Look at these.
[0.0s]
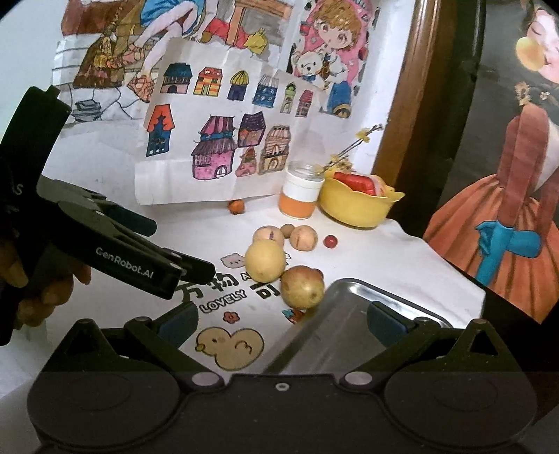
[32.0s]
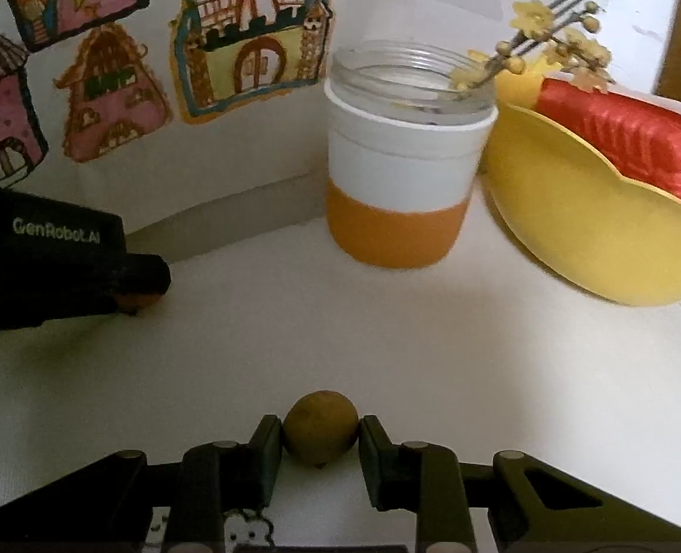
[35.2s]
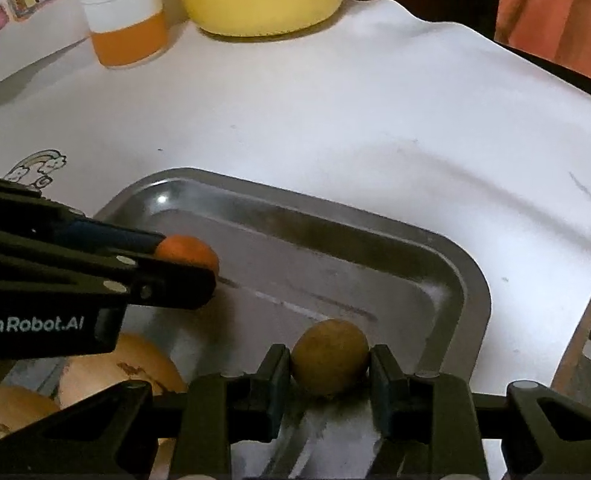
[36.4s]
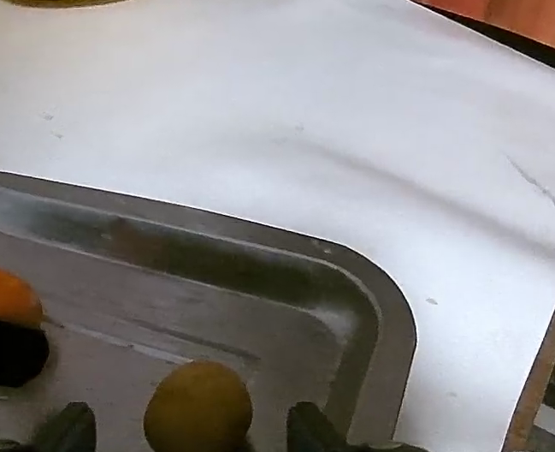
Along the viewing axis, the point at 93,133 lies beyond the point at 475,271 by 64 mm.
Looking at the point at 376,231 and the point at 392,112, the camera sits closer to the point at 376,231.
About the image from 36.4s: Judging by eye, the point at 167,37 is 381 mm from the camera.
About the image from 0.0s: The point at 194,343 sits 236 mm from the camera.
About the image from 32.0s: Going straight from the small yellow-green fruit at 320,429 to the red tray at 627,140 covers 206 mm.
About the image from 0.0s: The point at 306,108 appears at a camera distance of 495 mm.
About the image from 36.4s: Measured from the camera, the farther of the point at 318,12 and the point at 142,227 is the point at 318,12.
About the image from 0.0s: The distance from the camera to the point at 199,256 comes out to 361 mm.
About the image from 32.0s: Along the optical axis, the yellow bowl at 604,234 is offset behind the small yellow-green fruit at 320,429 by 53 mm.
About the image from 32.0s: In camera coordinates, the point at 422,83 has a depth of 191 mm.
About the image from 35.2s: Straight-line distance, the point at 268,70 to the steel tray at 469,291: 275 mm.
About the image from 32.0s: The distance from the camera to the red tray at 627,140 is 187 mm.
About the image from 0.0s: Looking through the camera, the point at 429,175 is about 752 mm away.
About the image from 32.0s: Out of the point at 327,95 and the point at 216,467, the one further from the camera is the point at 327,95.
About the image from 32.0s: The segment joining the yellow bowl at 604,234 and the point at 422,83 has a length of 112 mm.
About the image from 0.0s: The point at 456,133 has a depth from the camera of 647 mm.
